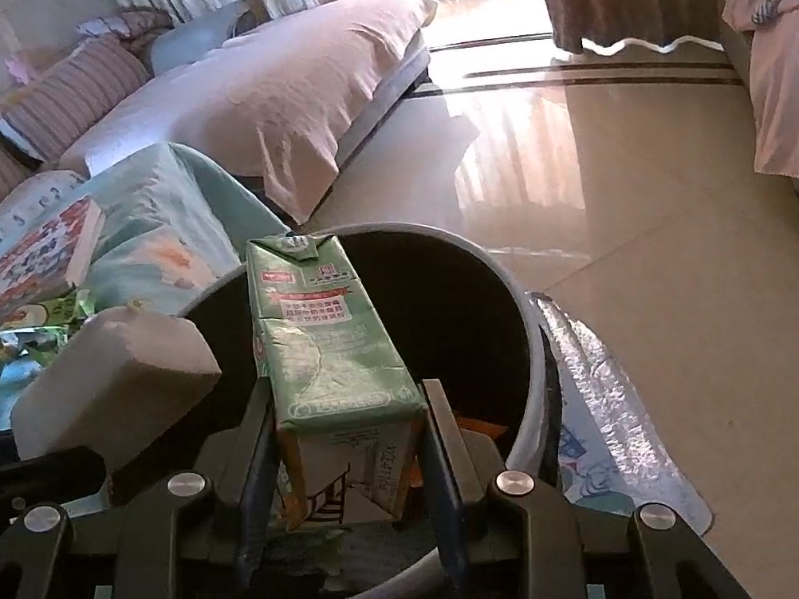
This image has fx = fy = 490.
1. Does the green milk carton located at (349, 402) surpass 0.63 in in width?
yes
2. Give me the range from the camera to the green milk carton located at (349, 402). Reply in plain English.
The depth of the green milk carton located at (349, 402) is 4.0 in.
